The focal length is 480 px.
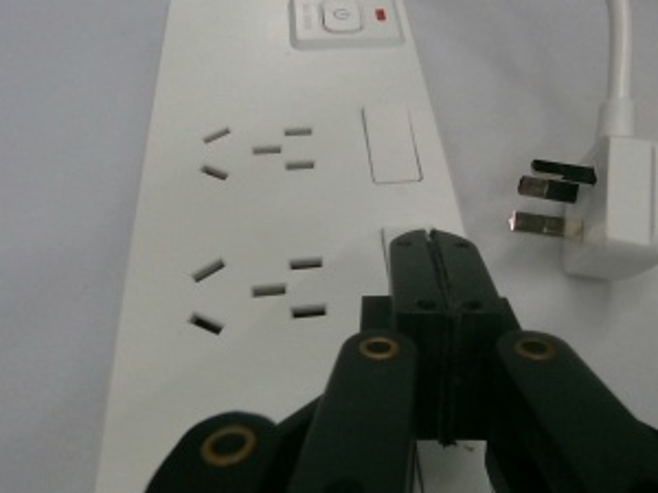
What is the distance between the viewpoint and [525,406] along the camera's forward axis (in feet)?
0.20

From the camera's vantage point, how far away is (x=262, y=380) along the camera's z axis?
10.4 centimetres

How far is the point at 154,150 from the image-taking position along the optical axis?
0.14 m

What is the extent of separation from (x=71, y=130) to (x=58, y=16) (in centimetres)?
6.8

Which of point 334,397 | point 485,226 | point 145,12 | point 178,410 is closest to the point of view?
point 334,397

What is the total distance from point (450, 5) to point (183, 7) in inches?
4.58

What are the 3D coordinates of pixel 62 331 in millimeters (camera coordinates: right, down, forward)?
(-72, 23, 137)

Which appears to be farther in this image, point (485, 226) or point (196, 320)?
point (485, 226)

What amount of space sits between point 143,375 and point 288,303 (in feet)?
0.11

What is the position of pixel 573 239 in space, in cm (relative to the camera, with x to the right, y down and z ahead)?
(7.1, -0.2, 13.0)

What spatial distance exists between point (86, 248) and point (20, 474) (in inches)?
2.43

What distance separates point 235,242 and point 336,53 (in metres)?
0.08

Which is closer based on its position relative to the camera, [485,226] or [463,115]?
[485,226]

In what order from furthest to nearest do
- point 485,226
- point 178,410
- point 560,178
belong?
point 485,226 > point 560,178 > point 178,410

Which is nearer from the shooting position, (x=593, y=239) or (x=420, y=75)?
(x=593, y=239)

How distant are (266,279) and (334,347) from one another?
2.4 cm

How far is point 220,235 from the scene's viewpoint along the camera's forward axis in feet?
0.41

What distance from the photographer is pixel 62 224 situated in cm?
15.6

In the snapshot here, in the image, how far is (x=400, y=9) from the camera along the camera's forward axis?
17.0 cm

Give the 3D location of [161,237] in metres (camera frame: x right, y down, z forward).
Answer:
(-0.041, -0.002, 0.123)

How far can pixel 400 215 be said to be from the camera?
0.410ft

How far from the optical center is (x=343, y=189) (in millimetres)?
130

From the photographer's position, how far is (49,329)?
138 mm
